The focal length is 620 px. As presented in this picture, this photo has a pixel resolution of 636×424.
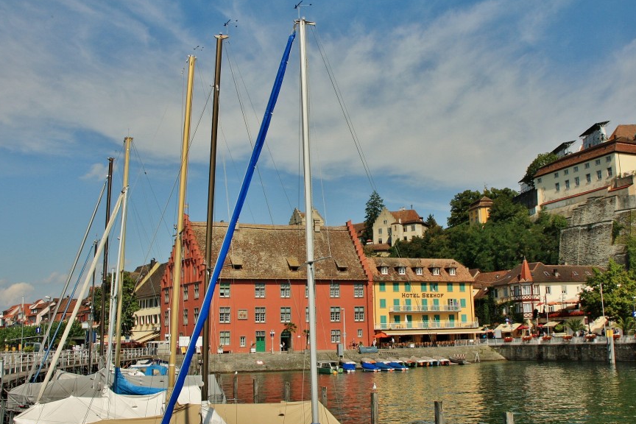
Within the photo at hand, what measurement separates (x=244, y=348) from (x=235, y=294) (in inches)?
265

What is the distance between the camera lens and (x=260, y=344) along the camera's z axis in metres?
78.3

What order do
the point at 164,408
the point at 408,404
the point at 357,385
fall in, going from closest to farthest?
the point at 164,408 < the point at 408,404 < the point at 357,385

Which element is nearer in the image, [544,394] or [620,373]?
[544,394]

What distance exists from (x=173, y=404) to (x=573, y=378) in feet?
150

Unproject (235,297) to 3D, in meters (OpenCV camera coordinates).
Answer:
(-10.29, 10.77, 78.50)

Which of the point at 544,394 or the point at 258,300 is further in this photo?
the point at 258,300

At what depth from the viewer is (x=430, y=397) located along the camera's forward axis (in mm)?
43091

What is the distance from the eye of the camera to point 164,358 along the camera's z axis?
69.6 meters

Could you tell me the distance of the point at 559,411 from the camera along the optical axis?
116ft

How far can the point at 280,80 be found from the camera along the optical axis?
1923cm

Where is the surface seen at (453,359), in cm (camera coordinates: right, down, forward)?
(1677, 1834, 7699)

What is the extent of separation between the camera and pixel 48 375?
25.1 meters

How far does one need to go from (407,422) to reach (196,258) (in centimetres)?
5176

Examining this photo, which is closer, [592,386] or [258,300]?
[592,386]

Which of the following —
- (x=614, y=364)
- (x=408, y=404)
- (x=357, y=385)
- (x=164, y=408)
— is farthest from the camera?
(x=614, y=364)

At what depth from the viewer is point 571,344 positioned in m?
73.5

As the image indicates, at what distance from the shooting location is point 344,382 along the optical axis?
55974 mm

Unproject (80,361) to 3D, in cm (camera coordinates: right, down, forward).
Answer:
(-2082, 1315, 5521)

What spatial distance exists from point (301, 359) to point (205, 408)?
172 ft

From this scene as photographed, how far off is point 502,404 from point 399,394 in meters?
8.88

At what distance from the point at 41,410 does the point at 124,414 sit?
2.78m

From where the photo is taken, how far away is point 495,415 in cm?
3433
